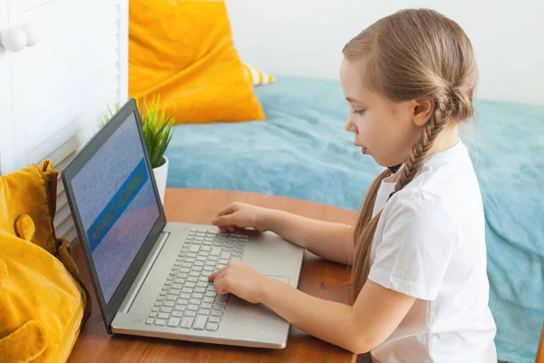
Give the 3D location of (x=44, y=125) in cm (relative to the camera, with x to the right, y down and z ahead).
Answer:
(-36, -9, 108)

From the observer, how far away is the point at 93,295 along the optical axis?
1.07 meters

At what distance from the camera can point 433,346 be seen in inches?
41.9

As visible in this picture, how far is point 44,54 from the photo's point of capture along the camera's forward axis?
1.05 meters

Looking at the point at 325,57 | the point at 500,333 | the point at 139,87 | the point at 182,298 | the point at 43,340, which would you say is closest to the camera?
the point at 43,340

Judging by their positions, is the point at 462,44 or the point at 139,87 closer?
the point at 462,44

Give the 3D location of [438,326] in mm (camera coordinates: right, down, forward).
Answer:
(259, 225, 1059)

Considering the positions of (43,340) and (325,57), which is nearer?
(43,340)

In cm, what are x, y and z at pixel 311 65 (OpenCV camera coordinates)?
(17, -48, 285)

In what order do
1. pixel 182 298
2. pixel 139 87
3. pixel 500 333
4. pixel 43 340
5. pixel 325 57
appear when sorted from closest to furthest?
pixel 43 340
pixel 182 298
pixel 500 333
pixel 139 87
pixel 325 57

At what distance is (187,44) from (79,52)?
1.13 metres

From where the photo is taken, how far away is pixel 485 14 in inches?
104

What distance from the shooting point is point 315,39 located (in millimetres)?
2812

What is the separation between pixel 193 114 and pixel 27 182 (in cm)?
127

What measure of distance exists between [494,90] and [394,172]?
175 cm

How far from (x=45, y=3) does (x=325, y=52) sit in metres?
1.89

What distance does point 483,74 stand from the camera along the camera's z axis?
2.72 meters

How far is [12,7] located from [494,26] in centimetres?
213

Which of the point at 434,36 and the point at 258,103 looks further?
the point at 258,103

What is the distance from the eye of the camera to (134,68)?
220 cm

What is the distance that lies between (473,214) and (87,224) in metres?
0.58

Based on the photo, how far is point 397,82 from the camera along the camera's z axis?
39.9 inches

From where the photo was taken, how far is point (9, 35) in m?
0.90
